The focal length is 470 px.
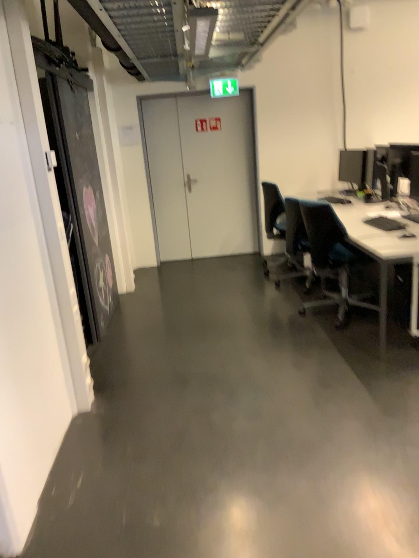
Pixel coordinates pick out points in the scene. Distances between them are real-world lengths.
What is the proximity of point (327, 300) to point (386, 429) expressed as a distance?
66.8 inches

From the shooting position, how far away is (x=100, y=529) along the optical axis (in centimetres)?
192

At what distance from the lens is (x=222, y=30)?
11.0 ft

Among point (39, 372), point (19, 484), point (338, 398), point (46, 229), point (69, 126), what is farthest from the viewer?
point (69, 126)

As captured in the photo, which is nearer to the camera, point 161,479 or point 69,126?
point 161,479

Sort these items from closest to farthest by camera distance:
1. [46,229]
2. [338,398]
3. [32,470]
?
[32,470], [46,229], [338,398]

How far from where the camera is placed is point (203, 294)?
4574 millimetres

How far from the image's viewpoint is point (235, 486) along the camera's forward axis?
2.09 metres

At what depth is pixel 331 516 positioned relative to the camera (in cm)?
189

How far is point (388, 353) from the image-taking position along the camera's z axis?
3.11m

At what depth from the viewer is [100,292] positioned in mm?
4184

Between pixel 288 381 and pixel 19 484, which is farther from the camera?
pixel 288 381

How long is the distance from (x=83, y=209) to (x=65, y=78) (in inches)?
43.9

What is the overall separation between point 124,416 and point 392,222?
2436 millimetres

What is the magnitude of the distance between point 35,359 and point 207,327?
1776 mm

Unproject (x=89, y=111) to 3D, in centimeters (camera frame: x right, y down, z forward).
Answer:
(-104, -142, 409)

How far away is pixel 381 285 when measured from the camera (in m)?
2.98

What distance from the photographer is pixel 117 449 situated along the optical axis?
2.41 m

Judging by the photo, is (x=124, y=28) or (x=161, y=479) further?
(x=124, y=28)

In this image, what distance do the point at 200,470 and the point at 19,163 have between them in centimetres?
170

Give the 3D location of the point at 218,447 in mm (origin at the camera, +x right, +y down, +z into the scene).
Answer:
(49, 880, 2363)

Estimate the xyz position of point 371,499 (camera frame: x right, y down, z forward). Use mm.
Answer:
(679, 947, 1956)

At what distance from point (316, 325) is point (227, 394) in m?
1.19
